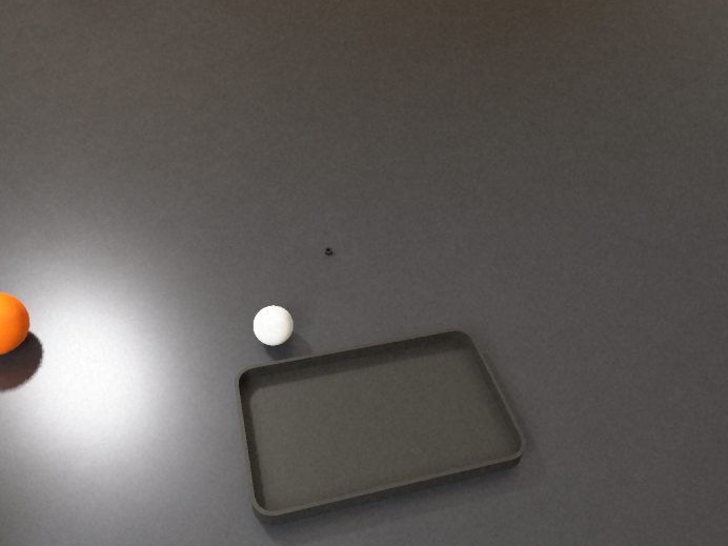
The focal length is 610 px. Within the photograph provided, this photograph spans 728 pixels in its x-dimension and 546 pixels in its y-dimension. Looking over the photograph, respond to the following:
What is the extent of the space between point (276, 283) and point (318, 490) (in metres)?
0.269

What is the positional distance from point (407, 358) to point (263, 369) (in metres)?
0.154

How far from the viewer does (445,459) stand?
0.580 m

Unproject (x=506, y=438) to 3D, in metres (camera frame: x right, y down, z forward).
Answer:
(0.139, 0.161, 0.598)

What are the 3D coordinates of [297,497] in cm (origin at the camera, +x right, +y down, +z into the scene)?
(-6.0, 20.0, 54.7)

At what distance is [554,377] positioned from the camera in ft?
2.154

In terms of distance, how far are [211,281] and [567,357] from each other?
1.378 feet

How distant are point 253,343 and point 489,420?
0.865 feet

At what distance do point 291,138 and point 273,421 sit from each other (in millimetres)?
513

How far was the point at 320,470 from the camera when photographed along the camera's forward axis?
22.29 inches

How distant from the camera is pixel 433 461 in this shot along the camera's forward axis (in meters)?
0.578

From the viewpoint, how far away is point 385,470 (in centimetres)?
56.9

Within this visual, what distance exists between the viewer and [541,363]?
669mm

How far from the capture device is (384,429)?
1.966ft

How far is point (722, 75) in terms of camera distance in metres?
1.185

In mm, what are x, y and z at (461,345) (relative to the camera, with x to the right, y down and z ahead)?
(108, 80, 678)

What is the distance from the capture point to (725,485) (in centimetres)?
57.6

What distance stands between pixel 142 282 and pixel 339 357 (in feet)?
0.865
